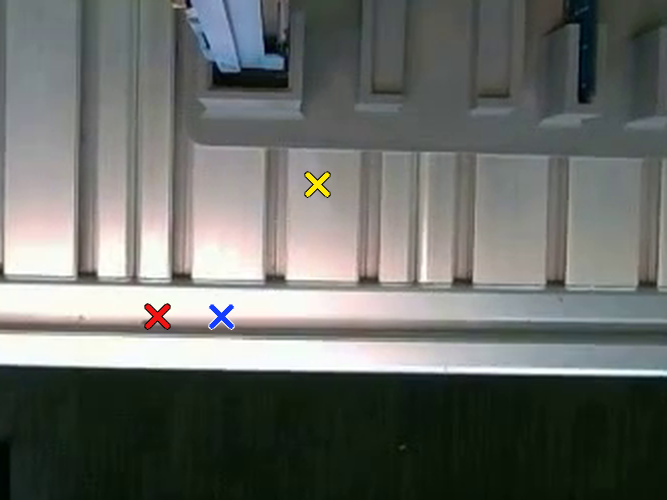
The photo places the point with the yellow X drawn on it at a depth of 0.333m.
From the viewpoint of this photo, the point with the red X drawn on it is 0.333m away.
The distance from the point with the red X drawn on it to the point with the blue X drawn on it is 0.027m.
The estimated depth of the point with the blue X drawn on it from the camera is 0.334m.
